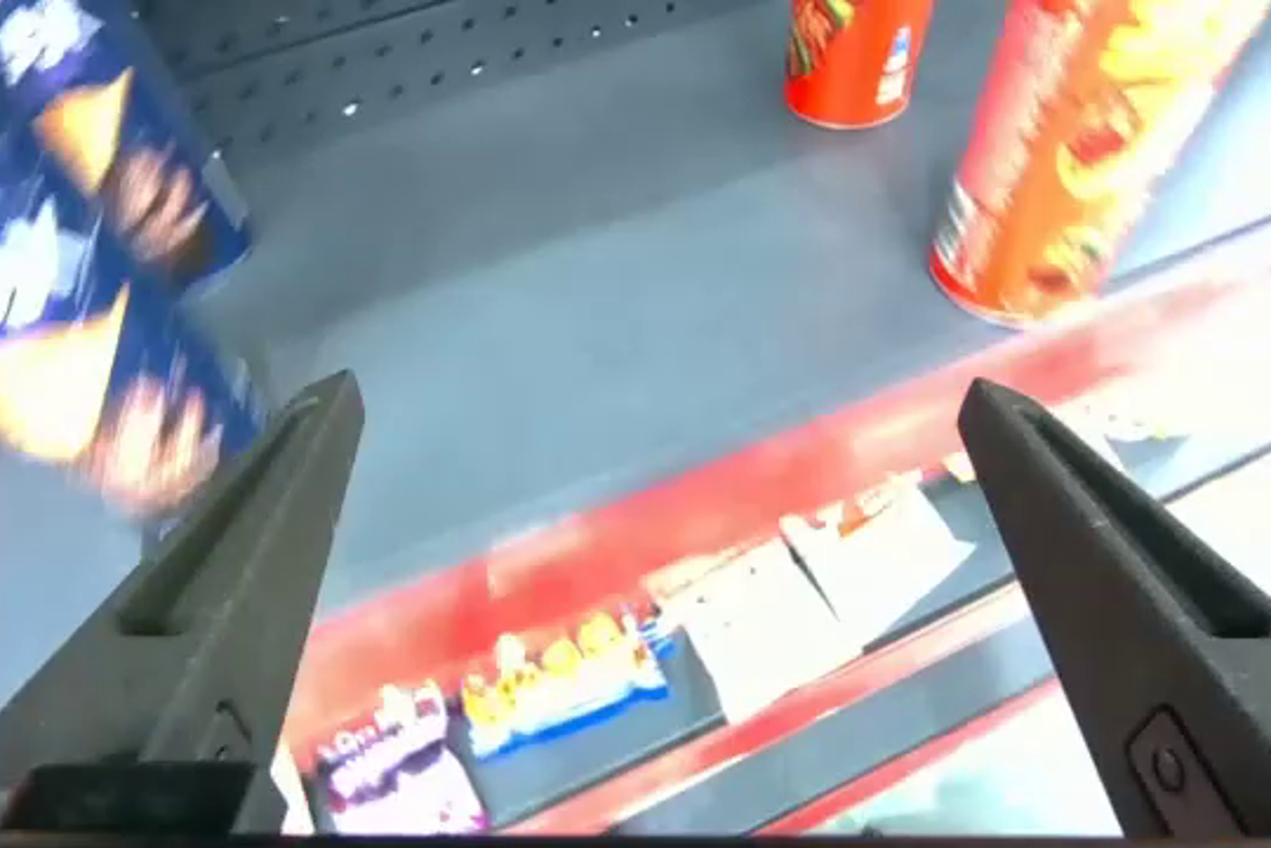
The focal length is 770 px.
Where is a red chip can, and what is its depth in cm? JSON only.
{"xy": [1109, 67], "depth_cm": 22.9}
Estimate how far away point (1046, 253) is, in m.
0.283
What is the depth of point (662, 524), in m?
0.284
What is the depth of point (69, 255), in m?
0.206
